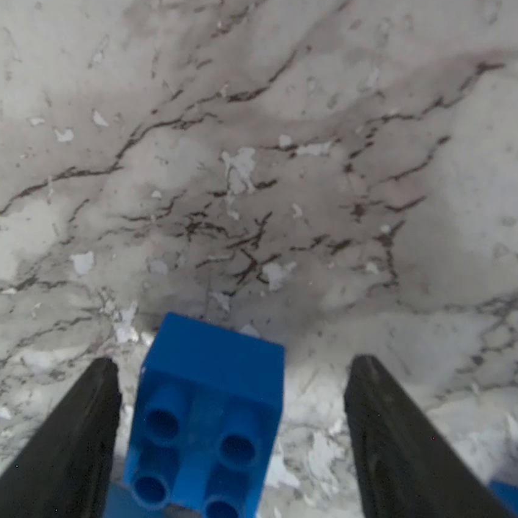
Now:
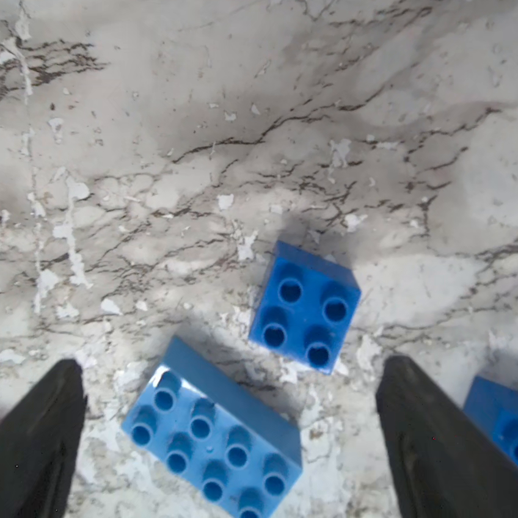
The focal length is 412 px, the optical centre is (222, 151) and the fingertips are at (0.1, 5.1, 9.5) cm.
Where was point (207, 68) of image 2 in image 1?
[16, 62]
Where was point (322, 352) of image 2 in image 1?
[225, 508]
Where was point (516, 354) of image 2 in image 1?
out of view
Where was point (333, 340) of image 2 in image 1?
[249, 482]
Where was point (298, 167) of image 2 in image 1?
[179, 201]
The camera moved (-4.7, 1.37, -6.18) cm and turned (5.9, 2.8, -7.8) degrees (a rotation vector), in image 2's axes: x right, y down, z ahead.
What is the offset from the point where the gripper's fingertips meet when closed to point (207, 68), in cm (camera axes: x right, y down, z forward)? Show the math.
Same point in image 1: (16, 62)
Lens distortion: small
With the camera's turn undone = (16, 62) rotated by (-5.9, -2.8, 7.8) degrees = (6, 75)
Shift in x = 6 - 207 = -201 px
Pixels from centre = 6 - 222 = -216 px
Depth = (focal length * move right - pixels from centre * move ahead) / shift = (412 * (-4.7) - (-216) * (-6.18)) / (-201) = (-1936.4 - 1334.88) / (-201) = -3271.28 / (-201) = 16.3 cm
Right of the camera: about -0.6 cm
Down from the camera: about -3.1 cm
Offset = (right, down, depth) - fingertips = (-0.6, -3.1, 16.3) - (0.1, 5.1, 9.5) = (-0.7, -8.2, 6.8) cm
Between the fingers? no
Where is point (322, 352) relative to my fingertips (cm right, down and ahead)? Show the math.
Same point in image 1: (225, 508)
Lens distortion: small
With the camera's turn undone = (225, 508) rotated by (-5.9, -2.8, 7.8) degrees = (147, 587)
Shift in y = 587 - 352 = 235 px
Pixels from centre = 587 - 151 = 436 px
Depth = (focal length * move down - pixels from centre * move ahead) / shift = (412 * 1.37 - 436 * (-6.18)) / 235 = (564.44 - (-2694.48)) / 235 = 3258.92 / 235 = 13.9 cm
Right of the camera: about 3.3 cm
Down from the camera: about 6.3 cm
Offset = (right, down, depth) - fingertips = (3.3, 6.3, 13.9) - (0.1, 5.1, 9.5) = (3.2, 1.2, 4.4) cm
Between the fingers? no
